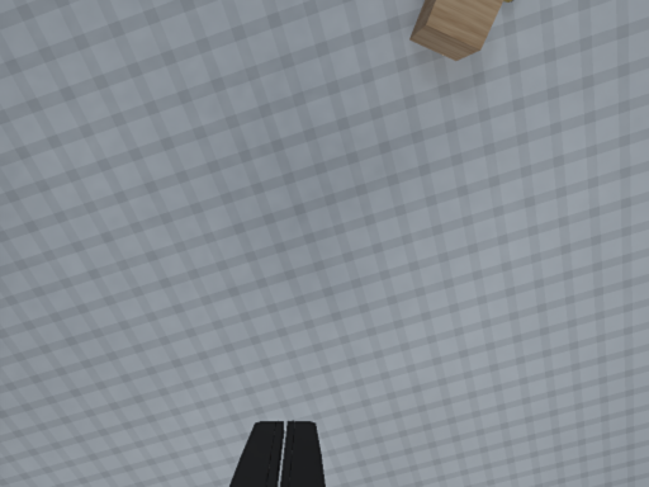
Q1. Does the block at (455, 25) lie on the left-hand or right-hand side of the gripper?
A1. right

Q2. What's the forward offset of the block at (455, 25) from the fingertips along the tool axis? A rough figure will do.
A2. roughly 10 cm

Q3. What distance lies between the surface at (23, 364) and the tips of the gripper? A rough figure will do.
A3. roughly 24 cm

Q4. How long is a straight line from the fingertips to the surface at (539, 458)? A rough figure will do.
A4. roughly 29 cm

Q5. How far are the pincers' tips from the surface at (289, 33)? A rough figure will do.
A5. roughly 18 cm

